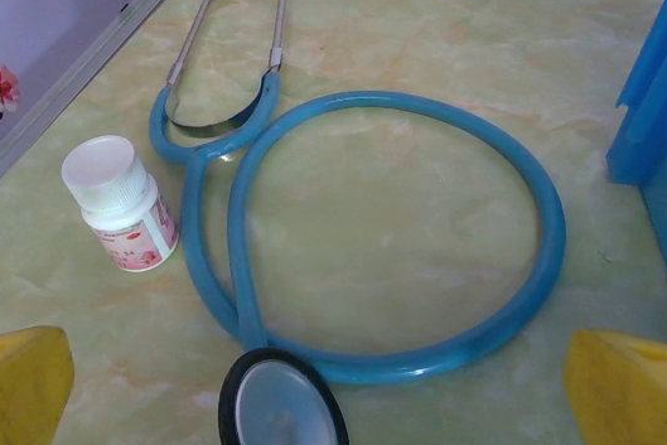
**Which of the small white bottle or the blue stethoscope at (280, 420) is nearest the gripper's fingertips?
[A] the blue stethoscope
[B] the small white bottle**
A

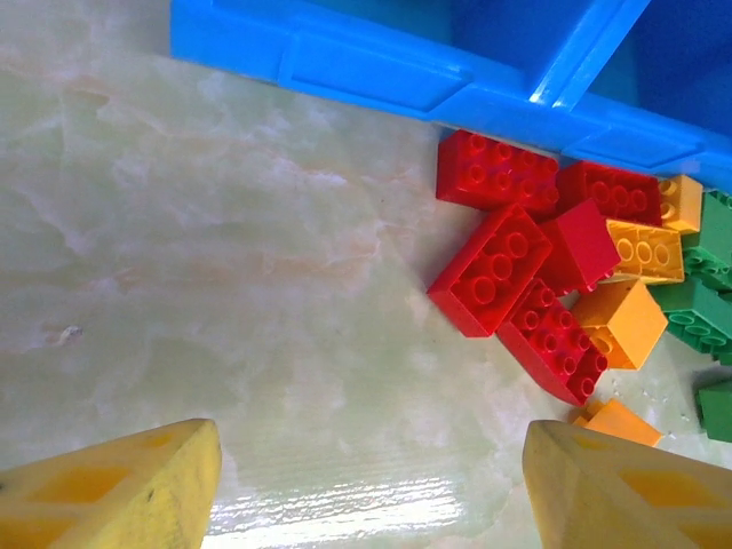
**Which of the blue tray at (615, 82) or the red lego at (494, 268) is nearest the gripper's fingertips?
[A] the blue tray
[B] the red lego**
B

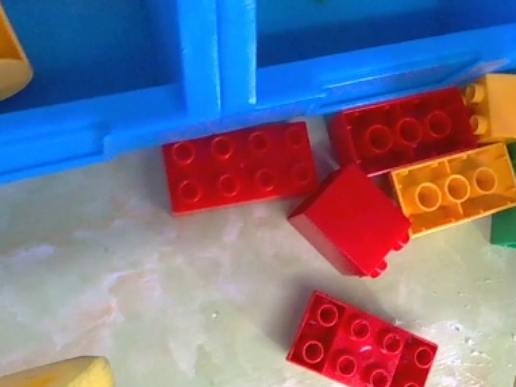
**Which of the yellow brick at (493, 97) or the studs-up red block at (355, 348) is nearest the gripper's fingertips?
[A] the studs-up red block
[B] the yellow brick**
A

